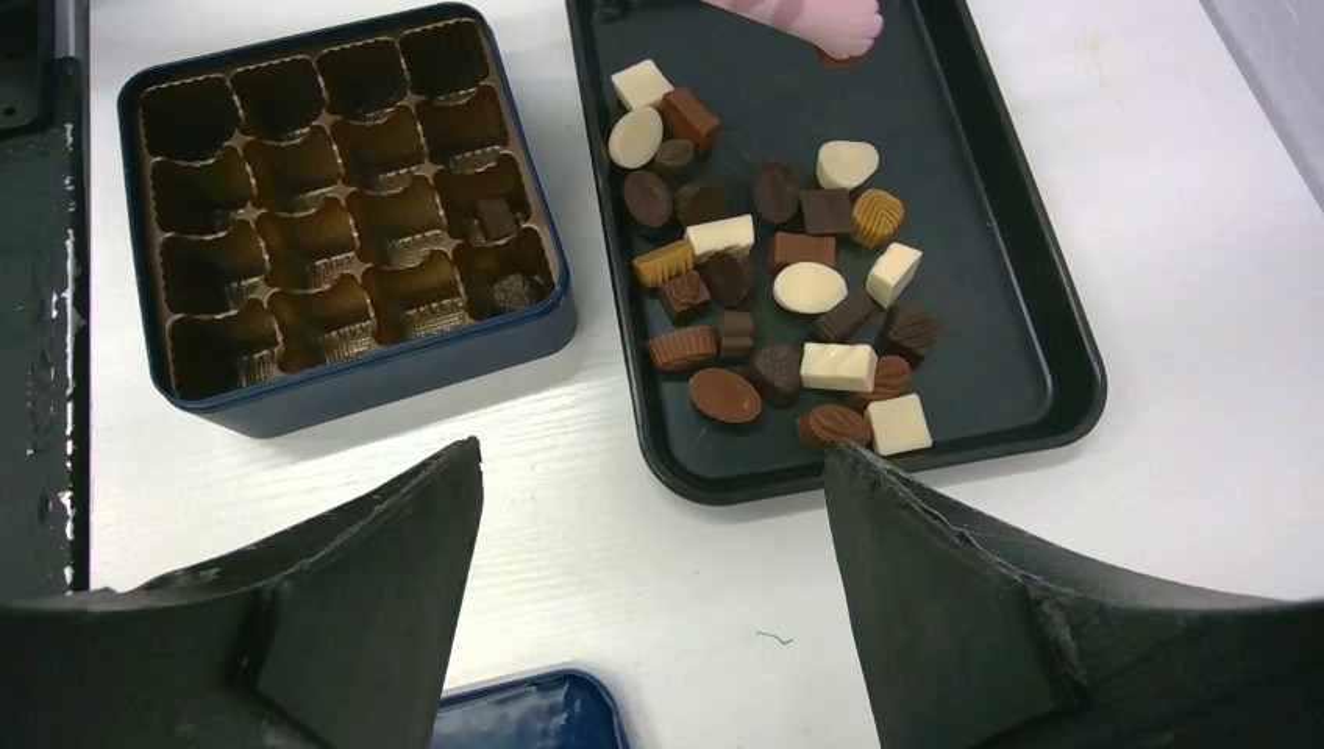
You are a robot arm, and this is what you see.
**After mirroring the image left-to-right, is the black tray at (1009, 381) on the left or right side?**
Left.

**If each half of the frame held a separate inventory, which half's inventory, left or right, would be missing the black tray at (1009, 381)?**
Left.

